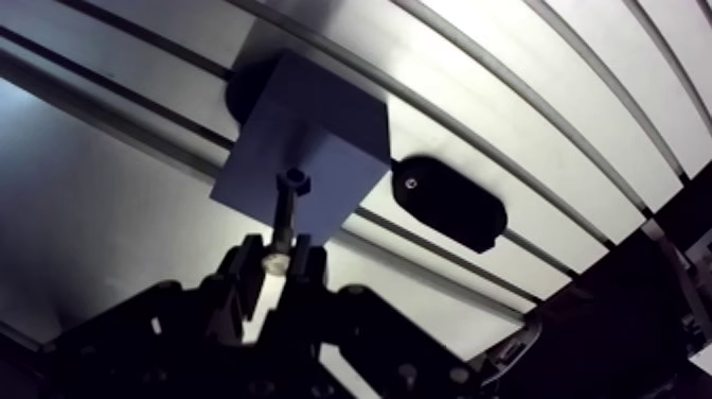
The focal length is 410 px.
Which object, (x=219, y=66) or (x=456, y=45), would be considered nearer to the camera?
(x=456, y=45)

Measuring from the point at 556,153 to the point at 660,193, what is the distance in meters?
0.130

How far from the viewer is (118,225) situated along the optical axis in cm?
32.4

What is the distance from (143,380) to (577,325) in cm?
254.4

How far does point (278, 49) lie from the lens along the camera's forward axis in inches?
9.20

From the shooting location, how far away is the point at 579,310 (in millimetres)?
2001

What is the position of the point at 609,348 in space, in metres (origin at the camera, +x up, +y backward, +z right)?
(-0.967, -2.313, 1.810)

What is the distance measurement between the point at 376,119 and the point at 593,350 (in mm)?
2847

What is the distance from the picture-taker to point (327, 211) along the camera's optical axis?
8.88 inches

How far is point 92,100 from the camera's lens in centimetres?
25.7

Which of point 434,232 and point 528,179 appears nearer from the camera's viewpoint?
point 528,179

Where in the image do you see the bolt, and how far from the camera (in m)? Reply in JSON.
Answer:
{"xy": [283, 218], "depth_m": 0.183}

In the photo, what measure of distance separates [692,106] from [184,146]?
1.315 ft

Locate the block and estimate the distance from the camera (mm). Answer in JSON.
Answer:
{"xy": [306, 133], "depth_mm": 194}

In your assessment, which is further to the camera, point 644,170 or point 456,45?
point 644,170

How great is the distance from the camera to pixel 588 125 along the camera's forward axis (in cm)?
25.5

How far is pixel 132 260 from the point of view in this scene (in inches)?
14.02

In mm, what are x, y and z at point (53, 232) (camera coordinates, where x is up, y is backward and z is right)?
(-23, -339, -311)

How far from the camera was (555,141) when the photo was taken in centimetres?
26.6
